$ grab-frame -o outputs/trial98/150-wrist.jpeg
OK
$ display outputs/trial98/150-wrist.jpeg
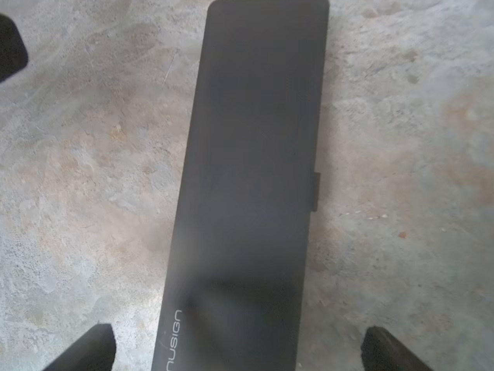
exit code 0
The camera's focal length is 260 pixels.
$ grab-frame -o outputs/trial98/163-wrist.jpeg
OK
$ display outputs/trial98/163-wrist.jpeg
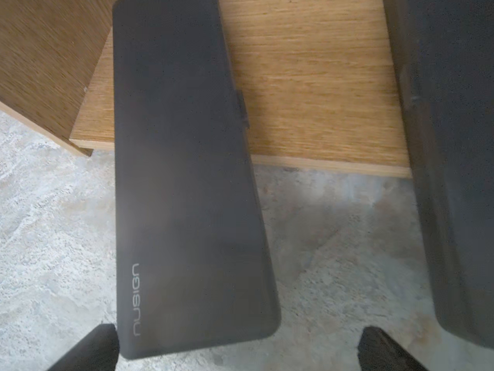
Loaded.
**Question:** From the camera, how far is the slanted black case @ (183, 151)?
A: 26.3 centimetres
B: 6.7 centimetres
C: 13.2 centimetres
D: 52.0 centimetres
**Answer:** C

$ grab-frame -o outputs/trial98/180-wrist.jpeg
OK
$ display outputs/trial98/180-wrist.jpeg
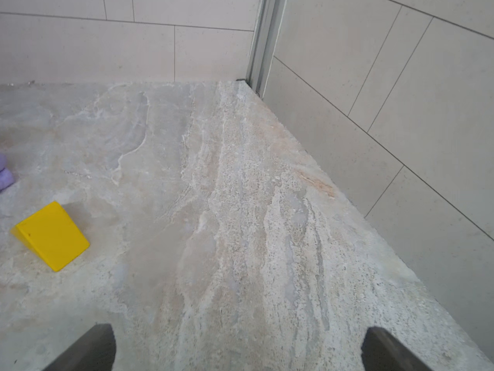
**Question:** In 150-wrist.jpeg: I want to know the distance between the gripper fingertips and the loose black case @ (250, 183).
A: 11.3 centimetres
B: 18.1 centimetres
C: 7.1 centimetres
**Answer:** C

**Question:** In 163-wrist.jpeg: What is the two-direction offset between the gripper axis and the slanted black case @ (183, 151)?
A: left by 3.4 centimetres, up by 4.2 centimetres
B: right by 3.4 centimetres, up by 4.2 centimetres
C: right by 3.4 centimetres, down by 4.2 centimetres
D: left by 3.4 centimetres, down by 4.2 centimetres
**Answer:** A

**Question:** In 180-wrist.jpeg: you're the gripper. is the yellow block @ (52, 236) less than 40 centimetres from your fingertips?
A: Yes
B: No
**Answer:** A

